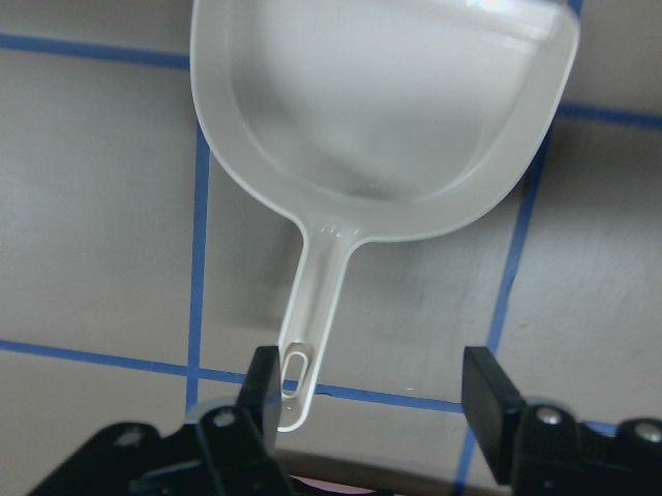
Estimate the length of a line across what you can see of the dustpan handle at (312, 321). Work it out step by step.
Real span ≈ 13.2 cm
Endpoints: (289, 429), (333, 224)
Apparent span = √((333 − 289)² + (429 − 224)²) = 210 px
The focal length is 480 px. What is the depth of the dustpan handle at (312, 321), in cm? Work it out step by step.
Depth = focal length × real span / apparent span = 480 × 13.2 / 210 = 30.2 cm
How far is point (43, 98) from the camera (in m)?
0.342
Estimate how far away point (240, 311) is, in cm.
38.2
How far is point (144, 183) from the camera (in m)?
0.356
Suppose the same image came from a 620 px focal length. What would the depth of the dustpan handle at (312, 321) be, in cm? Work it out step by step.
Depth = focal length × real span / apparent span = 620 × 13.2 / 210 = 39.0 cm
